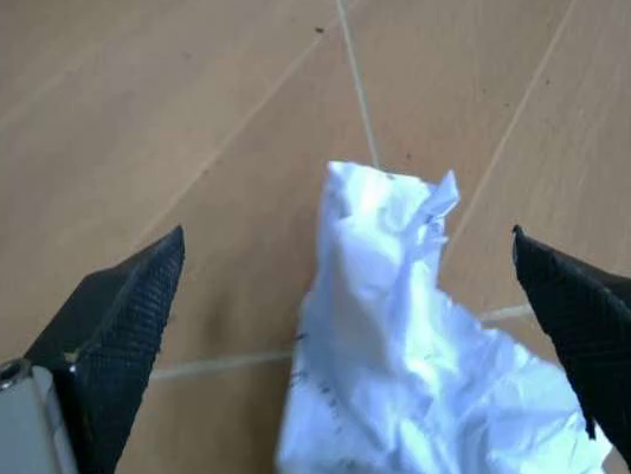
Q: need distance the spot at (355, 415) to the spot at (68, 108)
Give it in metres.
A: About 0.288 m
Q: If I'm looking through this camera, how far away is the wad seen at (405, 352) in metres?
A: About 0.164 m
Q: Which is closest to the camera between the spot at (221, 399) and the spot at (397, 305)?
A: The spot at (397, 305)
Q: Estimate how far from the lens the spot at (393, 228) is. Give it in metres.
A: About 0.180 m
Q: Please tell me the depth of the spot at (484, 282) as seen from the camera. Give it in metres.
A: About 0.227 m
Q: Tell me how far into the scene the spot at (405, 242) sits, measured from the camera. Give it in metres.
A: About 0.177 m
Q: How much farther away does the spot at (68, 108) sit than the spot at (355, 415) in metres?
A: About 0.136 m
